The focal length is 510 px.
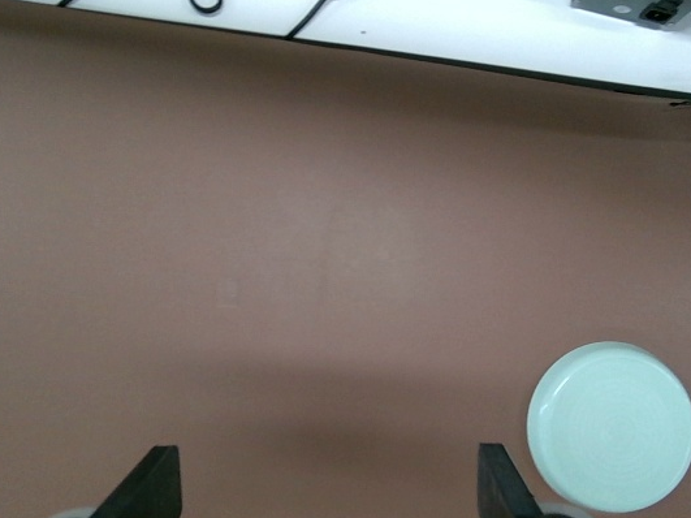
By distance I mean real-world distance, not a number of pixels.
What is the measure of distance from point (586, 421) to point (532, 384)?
0.06 meters

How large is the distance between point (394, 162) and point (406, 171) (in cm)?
1.6

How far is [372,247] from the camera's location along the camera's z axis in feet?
1.77

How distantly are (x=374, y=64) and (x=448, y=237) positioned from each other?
0.677 feet

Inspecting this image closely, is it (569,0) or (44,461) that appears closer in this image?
(44,461)

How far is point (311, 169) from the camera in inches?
21.45

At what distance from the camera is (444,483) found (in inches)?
20.61

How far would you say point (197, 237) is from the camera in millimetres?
540

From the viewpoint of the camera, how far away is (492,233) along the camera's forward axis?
21.26 inches

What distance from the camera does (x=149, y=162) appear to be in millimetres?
546

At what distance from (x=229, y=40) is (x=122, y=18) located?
0.12 m

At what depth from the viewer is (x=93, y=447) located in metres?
0.53

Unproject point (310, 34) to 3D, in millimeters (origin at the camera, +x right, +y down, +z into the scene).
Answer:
(-38, -248, 558)

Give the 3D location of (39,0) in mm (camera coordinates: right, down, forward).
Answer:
(-333, -282, 558)

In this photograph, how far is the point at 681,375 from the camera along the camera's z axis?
53.0cm

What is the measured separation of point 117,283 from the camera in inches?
21.16

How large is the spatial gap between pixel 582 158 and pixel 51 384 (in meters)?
0.62

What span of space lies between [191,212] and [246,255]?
0.07 metres

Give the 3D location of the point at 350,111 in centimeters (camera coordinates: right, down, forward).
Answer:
(0.6, -16.1, 54.9)

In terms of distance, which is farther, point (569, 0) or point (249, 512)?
point (569, 0)
